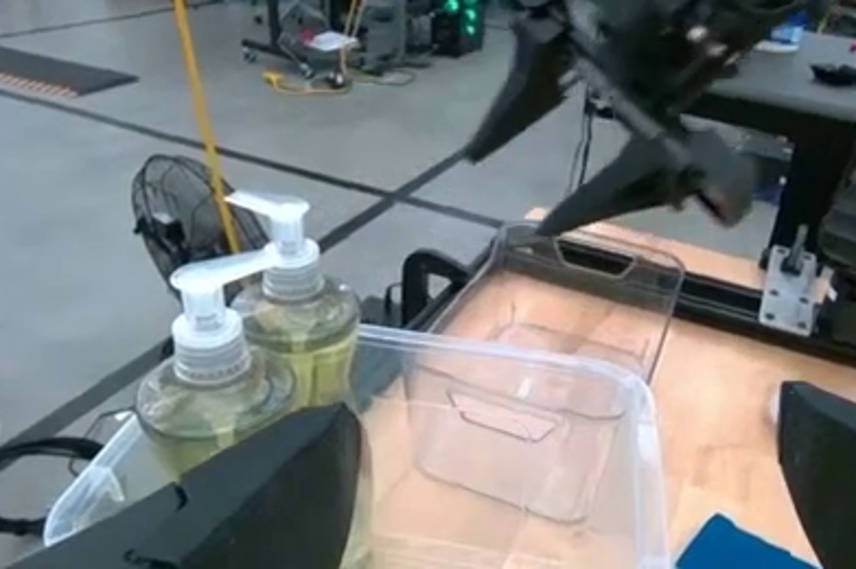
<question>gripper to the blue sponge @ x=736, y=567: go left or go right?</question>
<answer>Right.</answer>
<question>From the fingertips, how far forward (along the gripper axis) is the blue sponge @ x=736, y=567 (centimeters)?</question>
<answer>Roughly 27.2cm.</answer>
